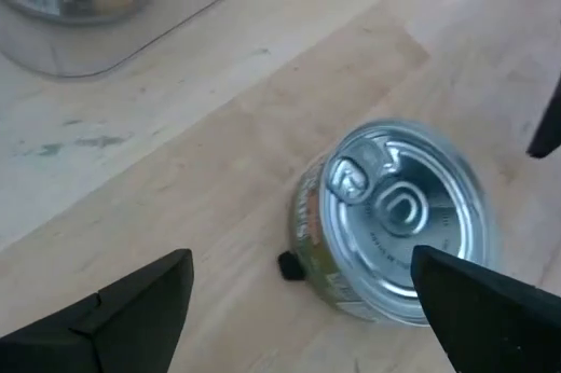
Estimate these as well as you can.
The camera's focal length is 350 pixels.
The approach depth from the fingertips to the can at (395, 250) is about 0.023 m.
To bring the tool in line with the can at (395, 250), nudge it right.
